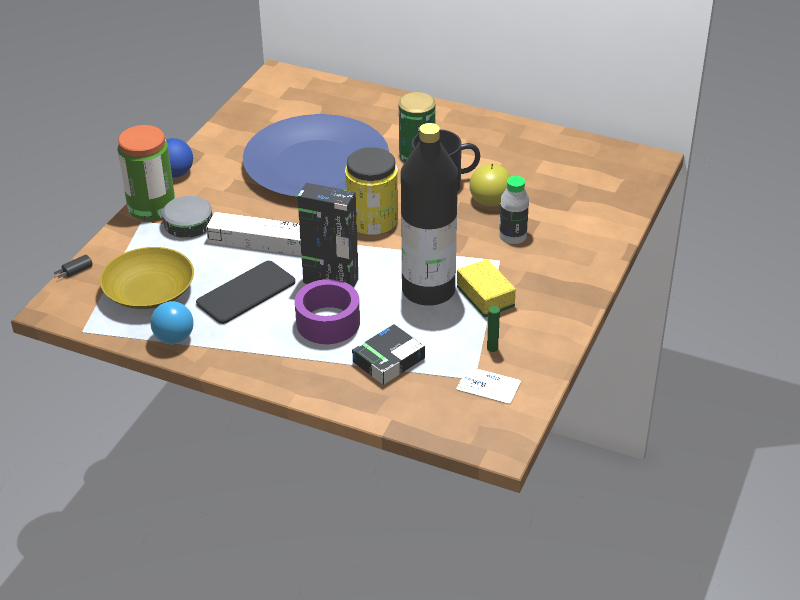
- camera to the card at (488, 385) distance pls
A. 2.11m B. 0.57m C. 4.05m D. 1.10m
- A
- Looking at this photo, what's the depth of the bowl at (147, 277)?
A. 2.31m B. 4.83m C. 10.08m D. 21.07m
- A
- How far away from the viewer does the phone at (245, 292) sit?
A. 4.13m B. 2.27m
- B
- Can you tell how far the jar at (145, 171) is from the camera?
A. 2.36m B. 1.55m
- A
